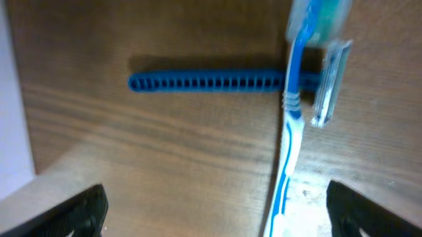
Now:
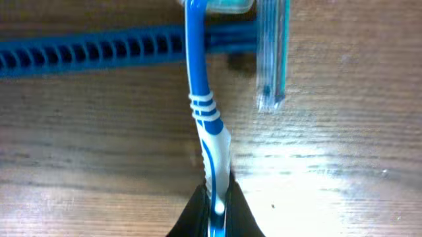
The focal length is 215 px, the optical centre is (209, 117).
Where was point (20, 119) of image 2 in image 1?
[154, 107]
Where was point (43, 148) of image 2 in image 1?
[162, 127]
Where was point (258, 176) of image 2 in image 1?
[298, 170]
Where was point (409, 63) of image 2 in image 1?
[421, 112]
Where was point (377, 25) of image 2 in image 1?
[401, 84]
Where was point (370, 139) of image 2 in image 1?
[384, 159]
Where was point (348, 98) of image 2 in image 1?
[372, 128]
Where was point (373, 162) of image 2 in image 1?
[384, 174]
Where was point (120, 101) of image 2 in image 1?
[219, 106]
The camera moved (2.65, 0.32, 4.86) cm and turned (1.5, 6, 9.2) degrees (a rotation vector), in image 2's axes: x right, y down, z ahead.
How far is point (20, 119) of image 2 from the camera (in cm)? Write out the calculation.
Match in image 1: (154, 107)
Lens distortion: small
With the camera's turn undone = (154, 107) rotated by (-1.5, -6, -9.2) degrees = (129, 123)
Disparity in x = 129 - 20 = 109 px
Pixels from centre = 129 - 209 = -80 px
Depth = (focal length × move right - pixels from centre × move ahead) / disparity = (215 × 2.65 - (-80) × 4.86) / 109 = (569.75 - (-388.8)) / 109 = 958.55 / 109 = 8.8 cm
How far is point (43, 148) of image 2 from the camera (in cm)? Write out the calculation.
Match in image 1: (162, 127)
Lens distortion: small
With the camera's turn undone = (162, 127) rotated by (-1.5, -6, -9.2) degrees = (141, 142)
Disparity in x = 141 - 43 = 98 px
Pixels from centre = 141 - 209 = -68 px
Depth = (focal length × move right - pixels from centre × move ahead) / disparity = (215 × 2.65 - (-68) × 4.86) / 98 = (569.75 - (-330.48)) / 98 = 900.23 / 98 = 9.2 cm
